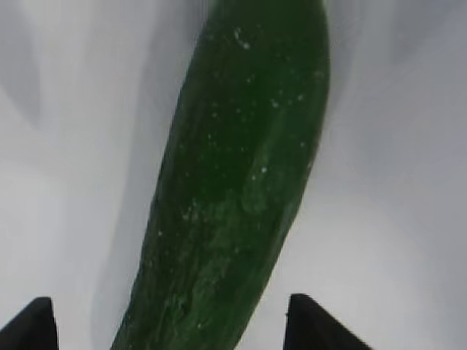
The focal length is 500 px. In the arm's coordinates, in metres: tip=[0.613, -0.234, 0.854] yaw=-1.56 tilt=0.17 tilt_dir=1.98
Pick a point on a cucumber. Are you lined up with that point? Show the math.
Cucumber: at (245, 131)
Where the gripper would land: (178, 278)
Error right in the picture ~ 0.015 m
Error up in the picture ~ 0.042 m
Picture right, in the arm's axes = (cos(yaw), sin(yaw)) = (cos(-1.56), sin(-1.56)) = (0.011, -1.000)
Picture up, in the arm's axes = (-sin(yaw), cos(yaw)) = (1.000, 0.011)
Move = error right * picture right + error up * picture up = 0.015 * (0.011, -1.000) + 0.042 * (1.000, 0.011) = (0.042, -0.015) m
Goal = tip + move = (0.613, -0.234) + (0.042, -0.015) = (0.655, -0.249) m
Distance to move = sqrt(0.042**2 + (-0.015)**2) = 0.045 m
Lined up (within 0.02 m)? 0.045 >= 0.02, so no
